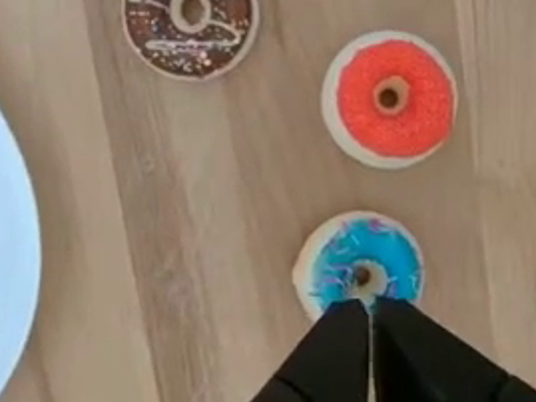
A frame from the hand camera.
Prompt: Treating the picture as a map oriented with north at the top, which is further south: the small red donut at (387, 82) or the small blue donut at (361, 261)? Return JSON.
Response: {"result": "the small blue donut"}

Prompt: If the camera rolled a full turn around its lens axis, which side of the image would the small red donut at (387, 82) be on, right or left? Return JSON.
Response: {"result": "right"}

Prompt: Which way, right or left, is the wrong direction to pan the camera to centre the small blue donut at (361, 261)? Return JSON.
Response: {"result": "left"}

